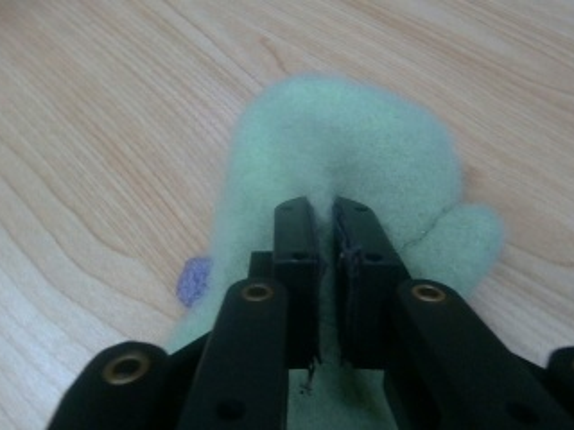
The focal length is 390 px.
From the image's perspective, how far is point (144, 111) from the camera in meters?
0.142

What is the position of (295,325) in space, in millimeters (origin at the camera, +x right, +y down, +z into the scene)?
(2, 21, 76)

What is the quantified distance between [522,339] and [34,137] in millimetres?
171

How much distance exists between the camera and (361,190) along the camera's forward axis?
0.341 feet

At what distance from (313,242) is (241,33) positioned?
0.378 feet

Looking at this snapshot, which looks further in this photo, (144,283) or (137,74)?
(137,74)

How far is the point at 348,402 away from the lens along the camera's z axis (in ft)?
0.257

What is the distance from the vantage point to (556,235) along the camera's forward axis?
0.119 m

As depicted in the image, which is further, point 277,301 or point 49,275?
point 49,275

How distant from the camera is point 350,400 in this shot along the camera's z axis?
0.258 feet

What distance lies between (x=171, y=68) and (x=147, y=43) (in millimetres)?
18

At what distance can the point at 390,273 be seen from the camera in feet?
0.247

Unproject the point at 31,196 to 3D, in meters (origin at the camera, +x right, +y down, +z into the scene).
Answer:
(-0.086, -0.006, 0.128)

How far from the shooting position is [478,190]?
0.126 metres

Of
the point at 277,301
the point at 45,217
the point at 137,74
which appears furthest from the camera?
the point at 137,74

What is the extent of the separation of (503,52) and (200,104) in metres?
0.119

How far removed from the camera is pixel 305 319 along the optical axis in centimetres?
7.6
